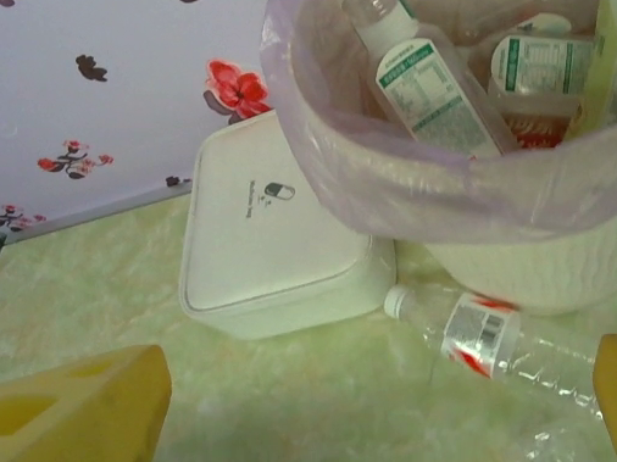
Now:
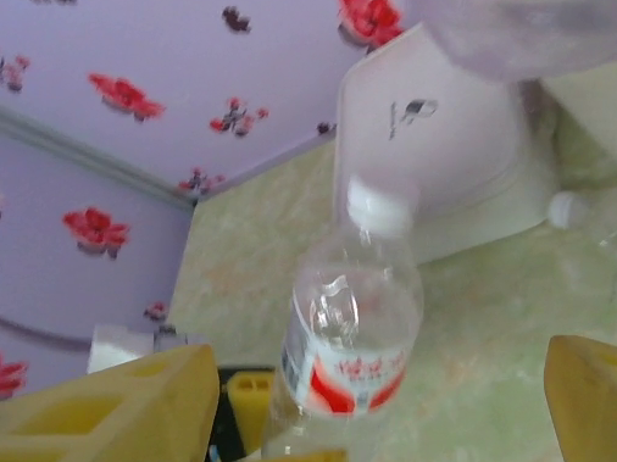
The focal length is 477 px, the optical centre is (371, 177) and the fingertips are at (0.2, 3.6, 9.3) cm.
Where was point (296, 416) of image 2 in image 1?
out of view
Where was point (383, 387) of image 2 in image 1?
out of view
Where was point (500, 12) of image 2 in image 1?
[367, 187]
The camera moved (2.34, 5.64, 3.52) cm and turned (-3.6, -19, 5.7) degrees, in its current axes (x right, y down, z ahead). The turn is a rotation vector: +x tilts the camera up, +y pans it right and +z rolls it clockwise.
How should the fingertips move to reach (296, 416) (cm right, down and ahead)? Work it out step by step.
Match in image 1: out of view, so can't triangulate
Depth ≈ 25.9 cm
Right of the camera = (x − centre x) × depth / focal length = (296 − 371) × 25.9 / 477 = -4.1 cm
Down from the camera = (y − centre y) × depth / focal length = (416 − 177) × 25.9 / 477 = 13.0 cm
From the fingertips = (right, down, depth) − fingertips = (-4.1, 13.0, 25.9) − (0.2, 3.6, 9.3) = (-4.3, 9.4, 16.6) cm
Between the fingers? no
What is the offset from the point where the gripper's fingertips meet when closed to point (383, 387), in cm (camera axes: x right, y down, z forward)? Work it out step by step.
Match in image 1: out of view, so can't triangulate
Depth ≈ 23.6 cm
Right of the camera = (x − centre x) × depth / focal length = (383 − 371) × 23.6 / 477 = 0.6 cm
Down from the camera = (y − centre y) × depth / focal length = (387 − 177) × 23.6 / 477 = 10.4 cm
From the fingertips = (right, down, depth) − fingertips = (0.6, 10.4, 23.6) − (0.2, 3.6, 9.3) = (0.4, 6.8, 14.3) cm
Between the fingers? no
